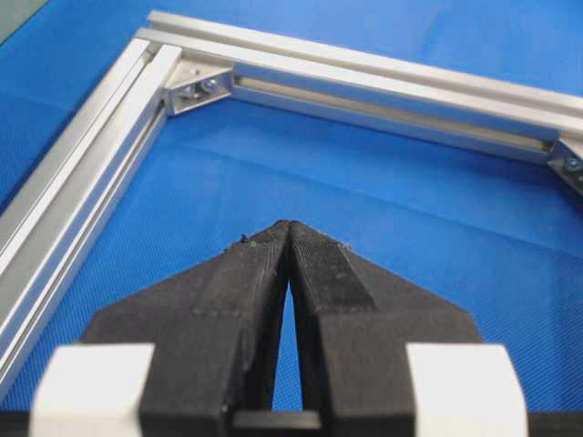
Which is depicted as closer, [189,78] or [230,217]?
[230,217]

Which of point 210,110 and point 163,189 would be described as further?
point 210,110

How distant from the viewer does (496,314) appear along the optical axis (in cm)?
26.2

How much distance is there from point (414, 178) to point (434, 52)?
0.118 meters

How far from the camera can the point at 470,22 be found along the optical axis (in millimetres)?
406

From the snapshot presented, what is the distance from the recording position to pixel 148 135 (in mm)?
307

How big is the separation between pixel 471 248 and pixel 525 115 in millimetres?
83

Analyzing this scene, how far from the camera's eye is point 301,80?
324 mm

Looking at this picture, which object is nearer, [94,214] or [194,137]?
[94,214]

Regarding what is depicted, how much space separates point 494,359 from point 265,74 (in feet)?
0.916

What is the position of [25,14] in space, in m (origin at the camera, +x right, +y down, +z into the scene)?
(-0.167, -0.131, 0.375)

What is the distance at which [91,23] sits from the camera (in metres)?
0.380

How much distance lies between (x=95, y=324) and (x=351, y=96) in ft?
0.887

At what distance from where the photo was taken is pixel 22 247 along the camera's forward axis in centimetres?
23.8

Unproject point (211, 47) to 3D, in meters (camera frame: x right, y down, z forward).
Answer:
(-0.040, -0.095, 0.329)

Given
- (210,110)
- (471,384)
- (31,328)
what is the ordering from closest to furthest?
(471,384)
(31,328)
(210,110)

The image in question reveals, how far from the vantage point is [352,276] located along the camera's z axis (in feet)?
0.324

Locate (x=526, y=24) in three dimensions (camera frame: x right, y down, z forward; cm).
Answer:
(17.3, -13.5, 40.8)

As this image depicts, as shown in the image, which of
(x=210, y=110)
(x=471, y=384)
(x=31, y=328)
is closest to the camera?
(x=471, y=384)

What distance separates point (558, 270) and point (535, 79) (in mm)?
149

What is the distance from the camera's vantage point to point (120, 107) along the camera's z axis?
11.78 inches

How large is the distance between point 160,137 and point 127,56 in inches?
1.95

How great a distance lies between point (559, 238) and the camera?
29.1 cm
